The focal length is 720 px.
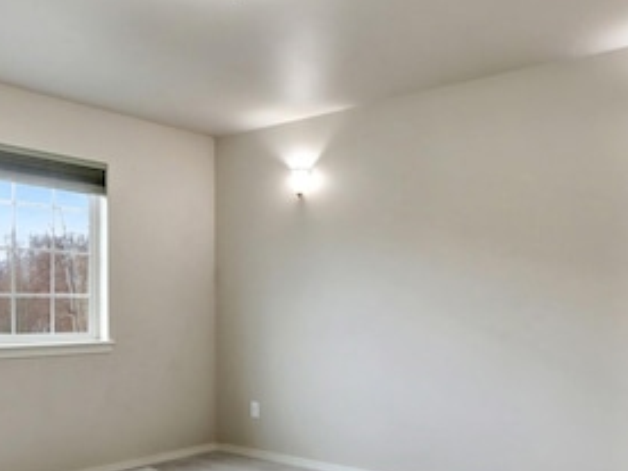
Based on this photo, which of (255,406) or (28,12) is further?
(255,406)

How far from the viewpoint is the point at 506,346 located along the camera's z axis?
416 cm

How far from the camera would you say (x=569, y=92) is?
407 centimetres

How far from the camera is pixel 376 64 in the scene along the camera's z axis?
13.5 feet

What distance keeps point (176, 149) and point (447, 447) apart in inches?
115

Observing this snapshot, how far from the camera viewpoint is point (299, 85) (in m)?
4.47

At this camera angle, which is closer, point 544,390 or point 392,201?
point 544,390

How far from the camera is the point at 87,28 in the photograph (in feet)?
11.6

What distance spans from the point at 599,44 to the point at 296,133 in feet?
7.11

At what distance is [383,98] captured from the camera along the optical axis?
481 cm

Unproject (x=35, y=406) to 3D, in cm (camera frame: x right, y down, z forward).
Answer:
(-176, 108, 436)

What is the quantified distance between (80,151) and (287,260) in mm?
1626

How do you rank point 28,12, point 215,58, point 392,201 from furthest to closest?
point 392,201, point 215,58, point 28,12

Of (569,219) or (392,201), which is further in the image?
(392,201)

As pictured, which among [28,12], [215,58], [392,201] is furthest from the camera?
[392,201]

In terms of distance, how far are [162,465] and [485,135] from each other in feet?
10.2

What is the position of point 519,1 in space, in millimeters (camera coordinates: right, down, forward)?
(904, -1025, 3302)

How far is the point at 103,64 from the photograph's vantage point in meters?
4.04

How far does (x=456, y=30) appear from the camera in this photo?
364cm

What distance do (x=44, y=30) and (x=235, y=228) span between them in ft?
7.73

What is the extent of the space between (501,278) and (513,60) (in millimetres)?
1224

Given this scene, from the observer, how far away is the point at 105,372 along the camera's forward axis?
479 centimetres

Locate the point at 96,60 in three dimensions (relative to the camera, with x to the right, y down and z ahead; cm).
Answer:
(-120, -95, 397)
